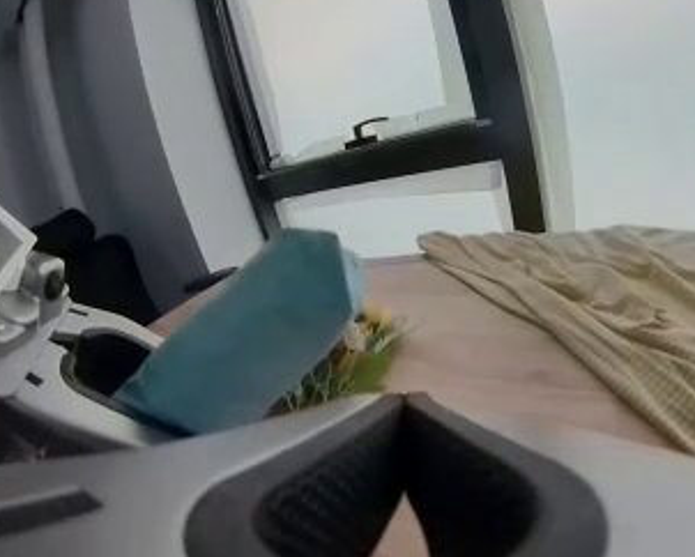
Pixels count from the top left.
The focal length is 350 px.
Input: Given the spot at pixel (173, 35) and the umbrella at (231, 327), return the one farther from the camera.
Output: the spot at pixel (173, 35)
Input: how far is the spot at pixel (373, 355) from the umbrella at (231, 327) in real life
No need to be exact.
Output: 19 cm
Input: Tell me how far into the scene the spot at pixel (261, 378) sits, measured from the camera. No need to be exact.
Output: 16 cm
Input: What depth would a depth sensor at the camera report for the spot at pixel (631, 74)? No need to be exact.
Output: 51 cm
